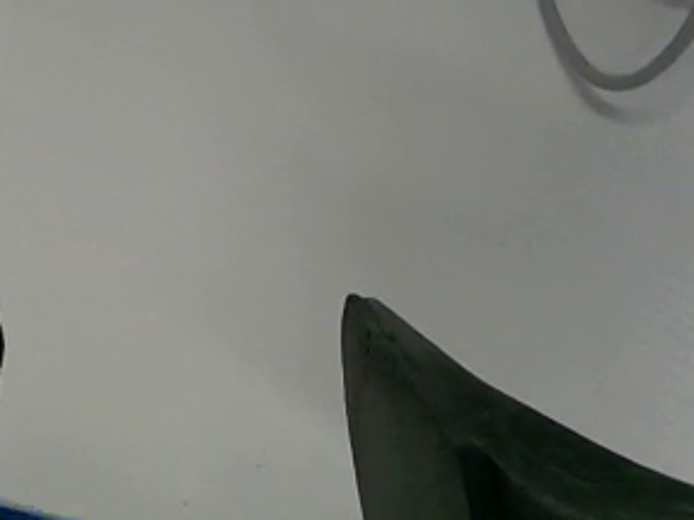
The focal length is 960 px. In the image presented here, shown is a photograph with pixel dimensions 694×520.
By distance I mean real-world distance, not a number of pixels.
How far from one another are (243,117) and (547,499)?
23.6 centimetres

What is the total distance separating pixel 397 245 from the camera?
0.273 metres

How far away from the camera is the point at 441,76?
0.285m

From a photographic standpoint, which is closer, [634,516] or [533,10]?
[634,516]

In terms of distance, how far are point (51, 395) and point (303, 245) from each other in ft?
0.299

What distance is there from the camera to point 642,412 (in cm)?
24.3

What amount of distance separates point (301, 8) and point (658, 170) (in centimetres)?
12.0

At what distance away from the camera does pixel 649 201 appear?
258mm

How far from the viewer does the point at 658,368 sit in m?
0.245

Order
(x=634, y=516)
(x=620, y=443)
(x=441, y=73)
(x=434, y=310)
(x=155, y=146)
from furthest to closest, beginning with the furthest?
(x=155, y=146) → (x=441, y=73) → (x=434, y=310) → (x=620, y=443) → (x=634, y=516)

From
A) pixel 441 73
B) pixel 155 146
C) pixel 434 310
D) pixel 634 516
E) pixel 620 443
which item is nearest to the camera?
pixel 634 516

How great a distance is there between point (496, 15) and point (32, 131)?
0.525 feet

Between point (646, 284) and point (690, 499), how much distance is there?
17.9cm

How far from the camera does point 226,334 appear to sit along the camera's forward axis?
279 mm

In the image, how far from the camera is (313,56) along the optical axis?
29.9 cm

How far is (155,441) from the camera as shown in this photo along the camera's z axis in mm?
275

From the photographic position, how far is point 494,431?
96 mm

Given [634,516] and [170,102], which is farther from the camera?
[170,102]

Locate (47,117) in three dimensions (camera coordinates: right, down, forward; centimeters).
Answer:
(-10.5, -5.0, 32.3)

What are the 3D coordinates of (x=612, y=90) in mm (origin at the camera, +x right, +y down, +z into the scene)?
(68, -44, 258)

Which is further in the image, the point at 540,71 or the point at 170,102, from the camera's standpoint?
the point at 170,102

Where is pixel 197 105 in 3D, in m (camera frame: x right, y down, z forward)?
(-0.049, -0.050, 0.306)

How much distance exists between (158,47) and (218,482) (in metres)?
0.146
